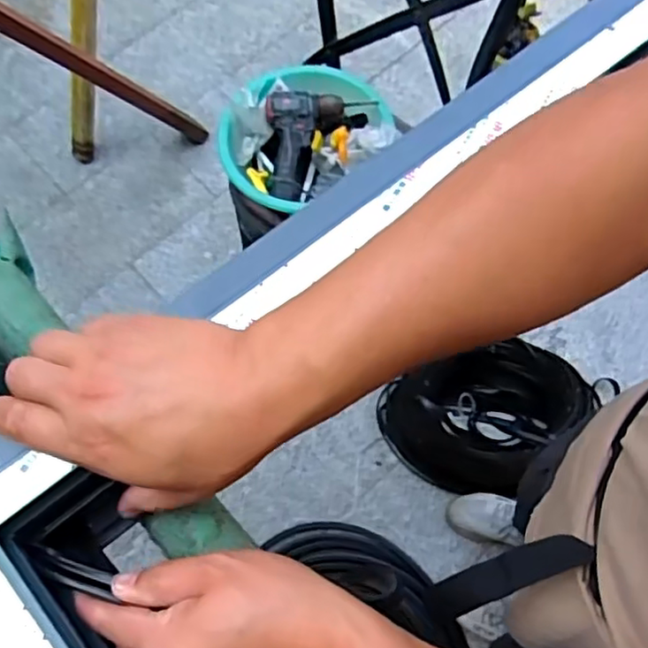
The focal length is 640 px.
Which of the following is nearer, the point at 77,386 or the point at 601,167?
the point at 601,167

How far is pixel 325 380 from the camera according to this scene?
1.059 ft

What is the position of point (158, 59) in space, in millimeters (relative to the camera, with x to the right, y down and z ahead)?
(-476, -749, 2108)

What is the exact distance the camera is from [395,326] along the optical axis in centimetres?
32.0

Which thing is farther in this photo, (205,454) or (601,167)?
(205,454)

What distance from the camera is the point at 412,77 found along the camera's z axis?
1.95 m

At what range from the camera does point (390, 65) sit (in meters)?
2.02

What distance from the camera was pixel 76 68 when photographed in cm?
155.5

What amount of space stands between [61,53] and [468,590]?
145.2 centimetres

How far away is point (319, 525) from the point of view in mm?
1434

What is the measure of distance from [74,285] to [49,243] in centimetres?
15.2

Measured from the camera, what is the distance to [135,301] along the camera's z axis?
176.3 cm

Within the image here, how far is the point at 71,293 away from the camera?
1.78 m

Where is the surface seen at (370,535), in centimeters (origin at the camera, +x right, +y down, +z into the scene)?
(11.2, 50.0, 141.1)

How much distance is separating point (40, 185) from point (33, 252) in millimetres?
201

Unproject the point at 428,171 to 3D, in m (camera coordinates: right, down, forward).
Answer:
(0.071, -0.094, 0.435)

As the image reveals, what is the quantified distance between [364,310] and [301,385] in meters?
0.05

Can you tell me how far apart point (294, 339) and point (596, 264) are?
15.4 centimetres

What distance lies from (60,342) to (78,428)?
0.06m

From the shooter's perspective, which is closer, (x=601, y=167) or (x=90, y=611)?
(x=601, y=167)

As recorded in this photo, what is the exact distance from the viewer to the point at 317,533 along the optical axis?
141.9cm
